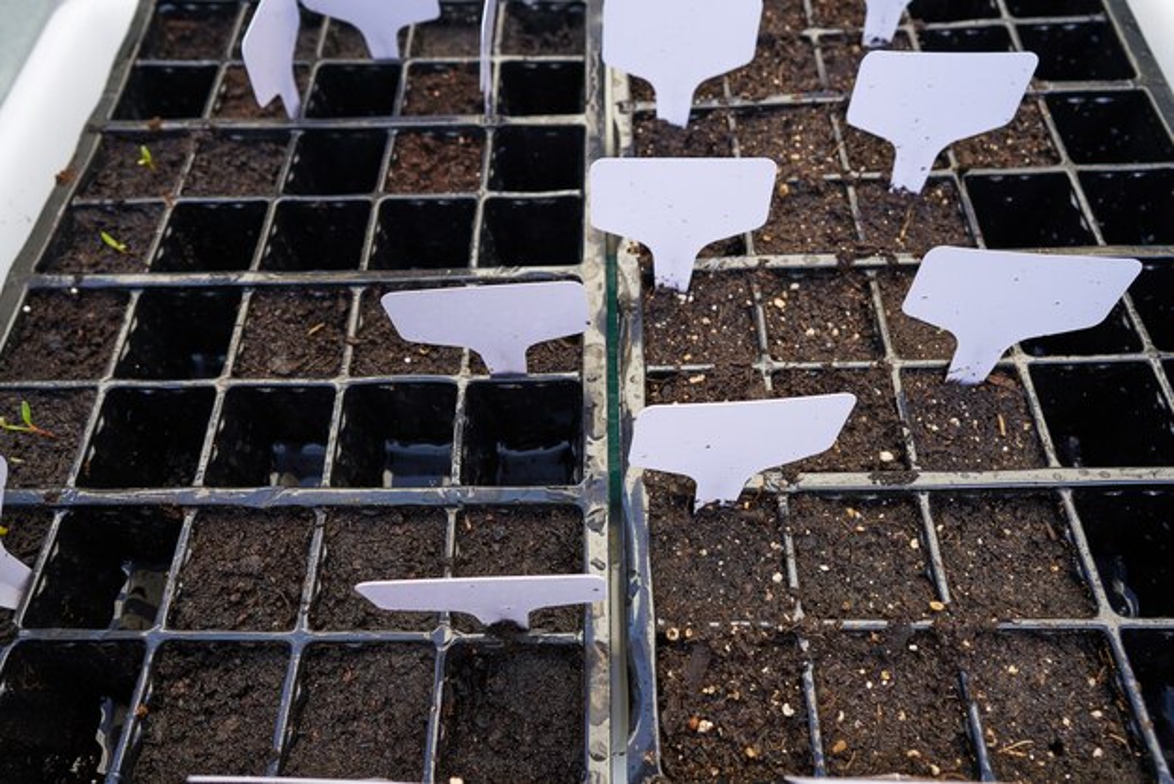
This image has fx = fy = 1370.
(1) What's the camera depth reading for the plastic label stake at x=486, y=595 in mm?
Solution: 329 mm
